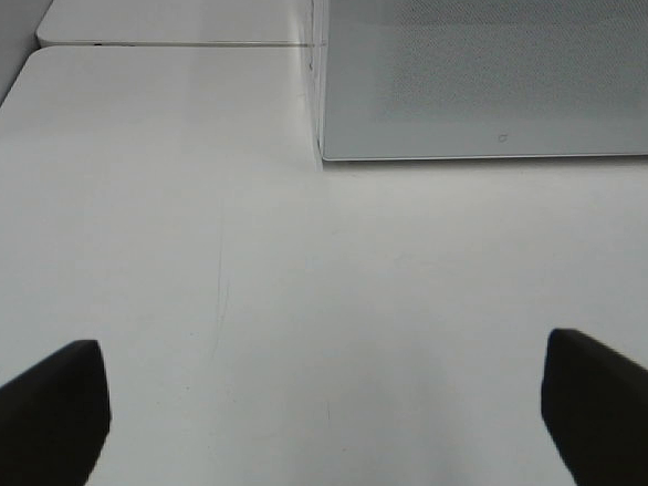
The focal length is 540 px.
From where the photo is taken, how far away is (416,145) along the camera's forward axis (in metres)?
0.53

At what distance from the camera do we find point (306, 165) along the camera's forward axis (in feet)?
1.79

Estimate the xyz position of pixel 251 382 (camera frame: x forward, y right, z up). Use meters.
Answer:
(0.396, -0.052, -0.099)

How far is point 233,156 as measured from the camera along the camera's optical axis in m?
0.55

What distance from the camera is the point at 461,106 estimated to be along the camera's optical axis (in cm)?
49.1

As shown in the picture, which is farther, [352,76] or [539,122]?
[539,122]

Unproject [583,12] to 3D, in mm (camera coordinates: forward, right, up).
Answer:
(428, 204, 181)

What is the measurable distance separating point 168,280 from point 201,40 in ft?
1.24

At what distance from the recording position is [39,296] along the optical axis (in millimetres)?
438

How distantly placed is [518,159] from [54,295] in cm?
44.9

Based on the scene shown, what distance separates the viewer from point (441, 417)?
0.38 m

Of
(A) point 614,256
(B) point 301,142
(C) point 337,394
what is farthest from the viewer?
(B) point 301,142

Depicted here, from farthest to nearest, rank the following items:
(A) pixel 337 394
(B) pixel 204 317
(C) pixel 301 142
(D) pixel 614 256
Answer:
(C) pixel 301 142 > (D) pixel 614 256 > (B) pixel 204 317 > (A) pixel 337 394

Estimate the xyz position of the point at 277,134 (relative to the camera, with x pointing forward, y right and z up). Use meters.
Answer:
(0.576, -0.050, 0.116)

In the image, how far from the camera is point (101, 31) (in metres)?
0.70

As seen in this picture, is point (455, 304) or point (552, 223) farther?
point (552, 223)

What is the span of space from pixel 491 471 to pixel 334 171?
0.981 ft

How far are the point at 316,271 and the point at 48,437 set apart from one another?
1.203ft

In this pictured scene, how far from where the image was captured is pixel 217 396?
1.275ft

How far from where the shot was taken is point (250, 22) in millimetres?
723

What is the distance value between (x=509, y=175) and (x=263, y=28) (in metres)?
0.38

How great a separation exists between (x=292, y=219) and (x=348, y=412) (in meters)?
0.18
